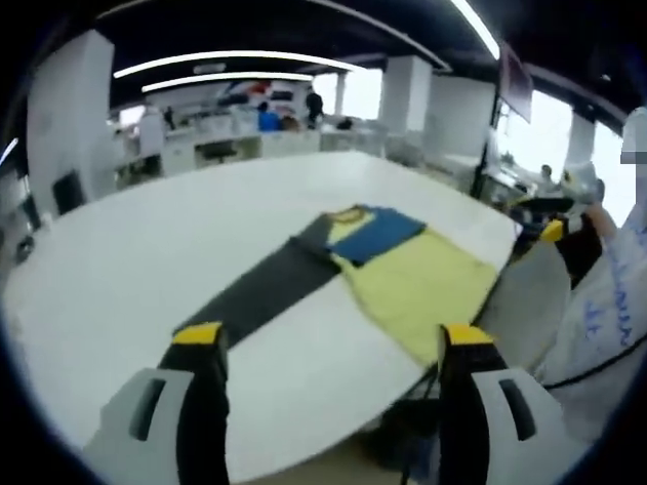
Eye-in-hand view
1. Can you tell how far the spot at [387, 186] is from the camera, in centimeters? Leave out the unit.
86.5
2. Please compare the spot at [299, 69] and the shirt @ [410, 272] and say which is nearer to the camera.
shirt @ [410, 272]
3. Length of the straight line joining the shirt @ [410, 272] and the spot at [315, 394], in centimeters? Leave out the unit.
30.2
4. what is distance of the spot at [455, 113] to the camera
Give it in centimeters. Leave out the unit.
374.6
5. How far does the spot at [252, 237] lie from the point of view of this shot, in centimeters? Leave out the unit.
49.1
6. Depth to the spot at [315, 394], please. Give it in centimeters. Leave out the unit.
22.1
